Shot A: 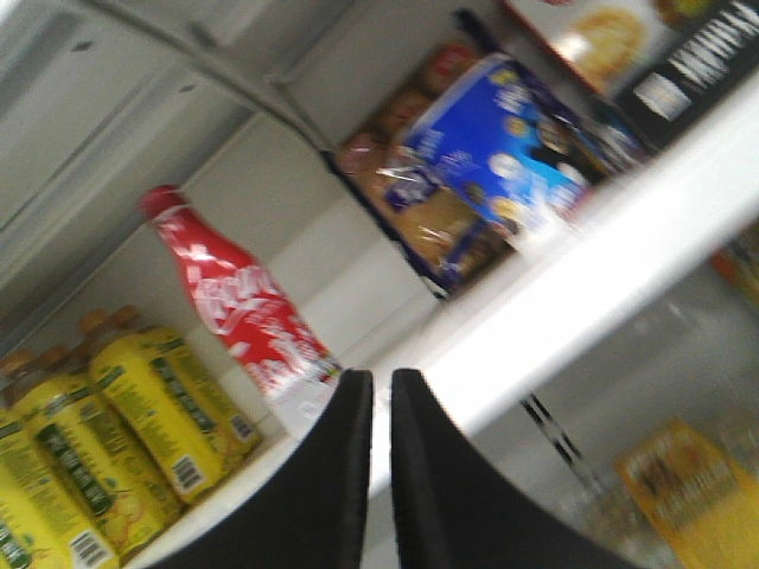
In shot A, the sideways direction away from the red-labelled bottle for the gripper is right.
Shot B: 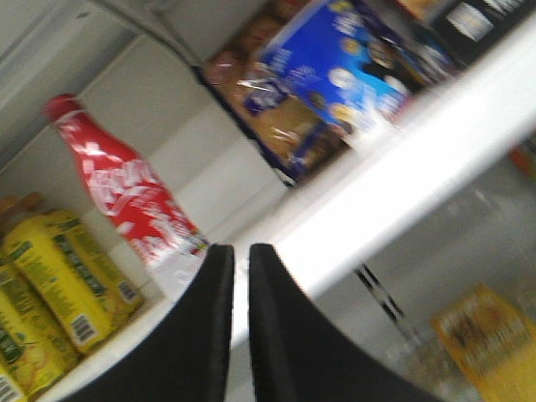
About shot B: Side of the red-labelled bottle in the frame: left.
